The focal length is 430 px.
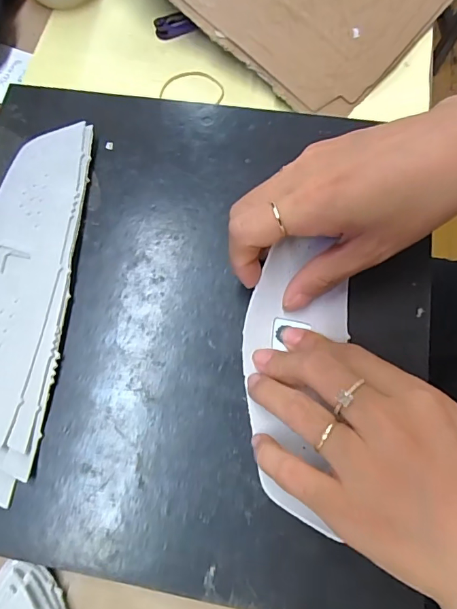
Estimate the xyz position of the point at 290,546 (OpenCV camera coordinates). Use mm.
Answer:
(31, 124, 228)

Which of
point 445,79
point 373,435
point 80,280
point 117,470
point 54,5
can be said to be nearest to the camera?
point 373,435

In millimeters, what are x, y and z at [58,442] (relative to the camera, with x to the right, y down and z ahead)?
(-96, 78, 236)

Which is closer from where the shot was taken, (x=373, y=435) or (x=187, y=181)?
(x=373, y=435)

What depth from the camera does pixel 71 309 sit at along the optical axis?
252 millimetres

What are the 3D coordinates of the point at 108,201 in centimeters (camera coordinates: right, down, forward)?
(-8.0, -6.9, 27.6)

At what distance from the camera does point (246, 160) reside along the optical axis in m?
0.289

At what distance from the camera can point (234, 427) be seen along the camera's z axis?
241 millimetres

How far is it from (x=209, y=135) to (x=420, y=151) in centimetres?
14.3

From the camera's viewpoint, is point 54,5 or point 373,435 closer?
point 373,435

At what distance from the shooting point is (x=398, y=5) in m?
0.329

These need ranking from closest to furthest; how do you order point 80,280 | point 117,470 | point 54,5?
1. point 117,470
2. point 80,280
3. point 54,5

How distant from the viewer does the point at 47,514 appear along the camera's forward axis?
225mm

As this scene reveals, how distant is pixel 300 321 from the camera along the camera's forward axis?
256 millimetres

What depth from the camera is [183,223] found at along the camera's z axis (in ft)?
0.902

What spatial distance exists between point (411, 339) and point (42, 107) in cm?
29.4

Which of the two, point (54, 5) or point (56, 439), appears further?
point (54, 5)

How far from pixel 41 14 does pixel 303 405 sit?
0.389 metres

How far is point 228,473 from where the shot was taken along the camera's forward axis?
23.5 centimetres

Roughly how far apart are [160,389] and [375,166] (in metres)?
0.161

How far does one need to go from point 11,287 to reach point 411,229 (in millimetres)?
223

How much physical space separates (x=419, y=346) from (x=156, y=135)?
0.215 meters

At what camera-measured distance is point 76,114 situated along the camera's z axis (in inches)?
11.60
